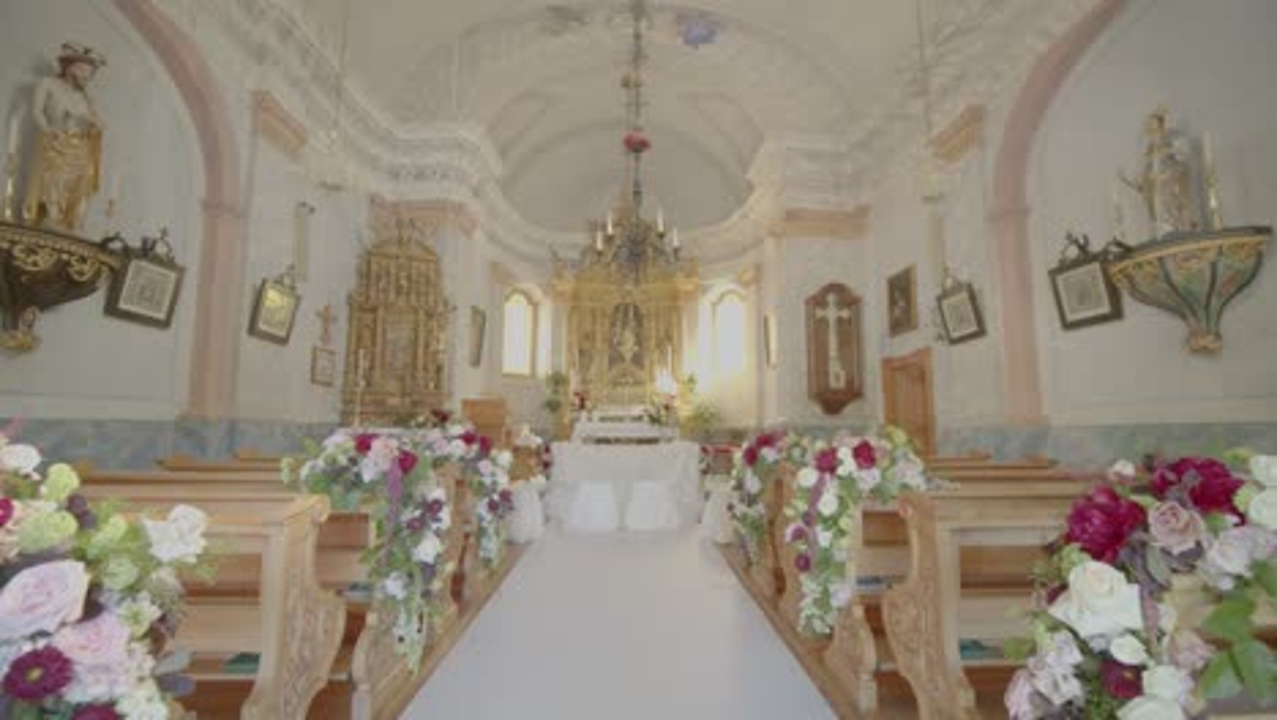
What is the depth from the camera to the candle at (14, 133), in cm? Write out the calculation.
Edge pixels: (15, 112), (12, 153)
Real span across the line of sight ≈ 27.8 cm
Span in the image = √((15 - 12)² + (153 - 112)²) = 41 px
Focal length ≈ 590 px
Distance from the camera = focal length · real span / span in the image = 590 · 27.8 / 41 = 400.0 cm
